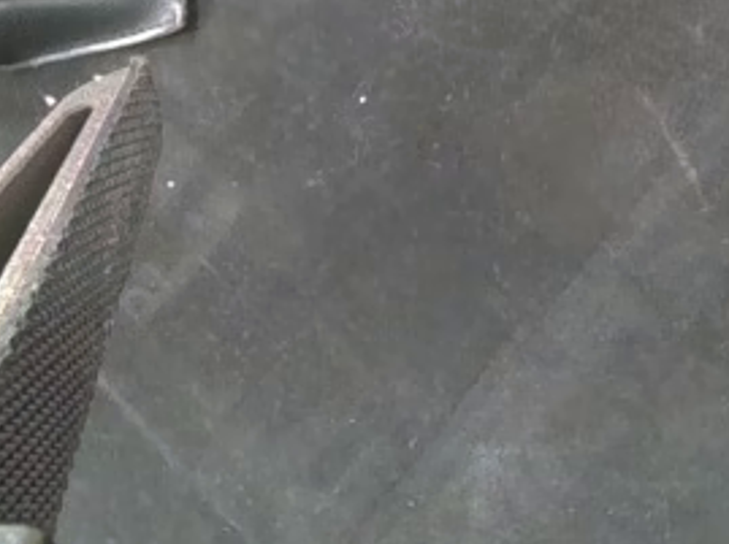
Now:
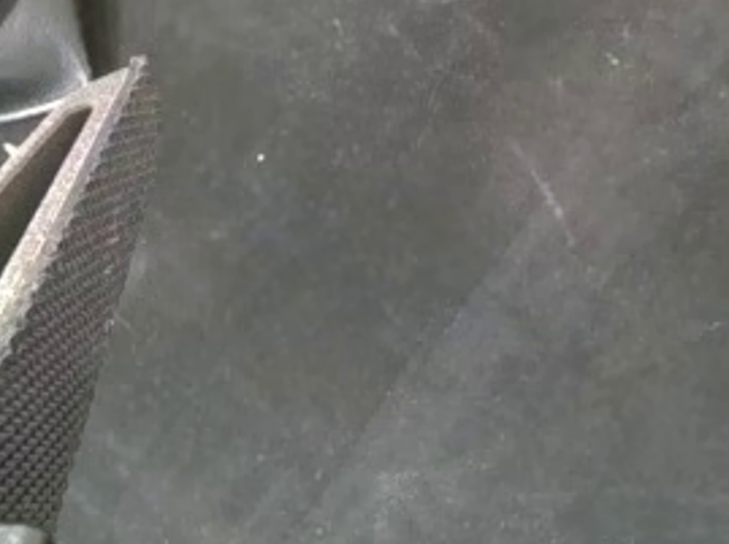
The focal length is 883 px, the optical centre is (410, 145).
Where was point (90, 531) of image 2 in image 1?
[172, 484]
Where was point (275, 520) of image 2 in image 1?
[364, 488]
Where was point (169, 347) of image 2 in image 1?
[259, 298]
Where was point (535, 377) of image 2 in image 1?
[655, 356]
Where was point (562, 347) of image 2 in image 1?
[688, 325]
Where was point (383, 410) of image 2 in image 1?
[485, 379]
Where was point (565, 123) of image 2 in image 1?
[703, 75]
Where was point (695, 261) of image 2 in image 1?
out of view
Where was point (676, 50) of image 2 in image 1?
out of view
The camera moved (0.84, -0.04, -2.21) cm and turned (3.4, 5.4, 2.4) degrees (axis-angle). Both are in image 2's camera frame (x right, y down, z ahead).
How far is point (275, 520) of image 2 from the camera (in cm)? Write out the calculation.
In image 1: (364, 488)
Lens distortion: small
Corrected for the turn = (364, 488) rotated by (-3.4, -5.4, -2.4) degrees = (294, 557)
Disparity in y = 557 - 520 = 37 px
Pixels from centre = 557 - 145 = 412 px
Depth = (focal length * move down - pixels from centre * move ahead) / disparity = (883 * (-0.04) - 412 * (-2.21)) / 37 = (-35.32 - (-910.52)) / 37 = 875.2 / 37 = 23.7 cm
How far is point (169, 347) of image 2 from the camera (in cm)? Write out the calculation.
In image 1: (259, 298)
Lens distortion: small
Corrected for the turn = (259, 298) rotated by (-3.4, -5.4, -2.4) degrees = (177, 365)
Disparity in y = 365 - 347 = 18 px
Pixels from centre = 365 - 145 = 220 px
Depth = (focal length * move down - pixels from centre * move ahead) / disparity = (883 * (-0.04) - 220 * (-2.21)) / 18 = (-35.32 - (-486.2)) / 18 = 450.88 / 18 = 25.0 cm
